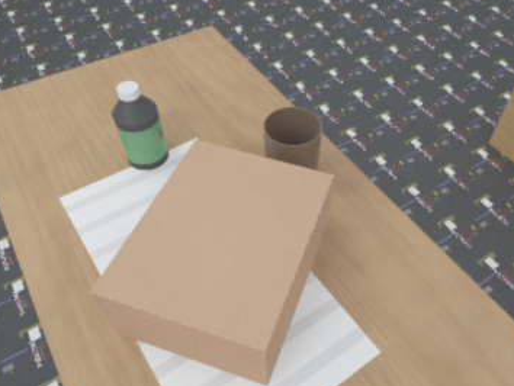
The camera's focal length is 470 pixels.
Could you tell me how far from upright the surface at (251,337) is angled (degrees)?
89°

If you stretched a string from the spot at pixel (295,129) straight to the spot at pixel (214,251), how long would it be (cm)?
30.2 cm

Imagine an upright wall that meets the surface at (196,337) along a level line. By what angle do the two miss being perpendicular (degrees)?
90°

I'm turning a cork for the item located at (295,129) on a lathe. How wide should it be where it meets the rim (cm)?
8.5 cm

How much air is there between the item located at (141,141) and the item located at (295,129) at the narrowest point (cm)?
16.2 cm

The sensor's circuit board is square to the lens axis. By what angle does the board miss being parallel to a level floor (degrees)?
41°

